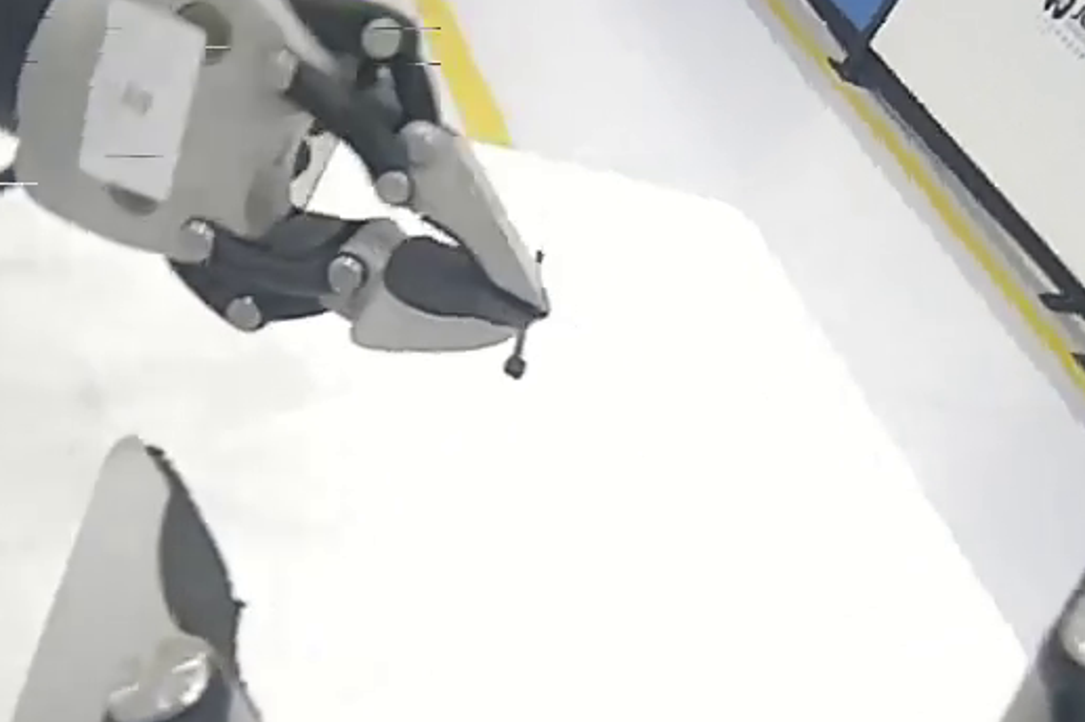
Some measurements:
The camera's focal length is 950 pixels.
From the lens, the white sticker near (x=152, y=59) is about 0.197 m away.
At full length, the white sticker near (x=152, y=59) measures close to 0.039 m.
